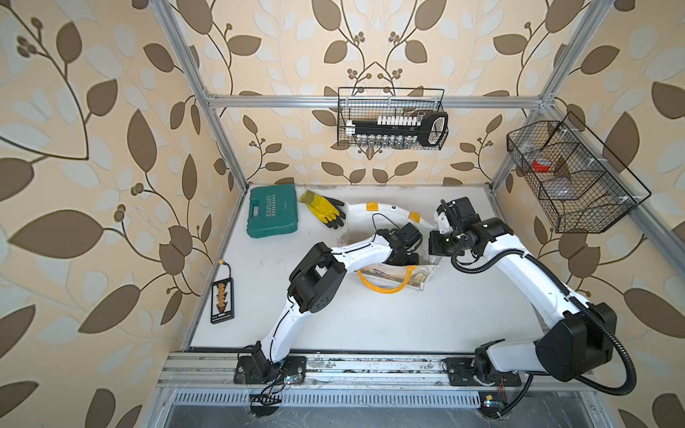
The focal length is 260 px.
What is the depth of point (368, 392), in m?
0.719
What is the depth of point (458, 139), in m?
1.062
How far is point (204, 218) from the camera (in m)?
0.971
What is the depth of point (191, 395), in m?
0.718
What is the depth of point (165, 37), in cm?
77.3
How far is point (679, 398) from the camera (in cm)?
55.3
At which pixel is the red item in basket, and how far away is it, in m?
(539, 165), 0.820 m
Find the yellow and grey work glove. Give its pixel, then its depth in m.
(328, 209), 1.109 m
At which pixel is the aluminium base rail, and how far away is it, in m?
(183, 371), 0.766 m
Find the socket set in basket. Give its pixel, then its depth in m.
(429, 127), 0.850 m
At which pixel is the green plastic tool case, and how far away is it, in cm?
(272, 209), 107.5 cm
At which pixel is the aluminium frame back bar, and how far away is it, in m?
(336, 102), 0.907 m
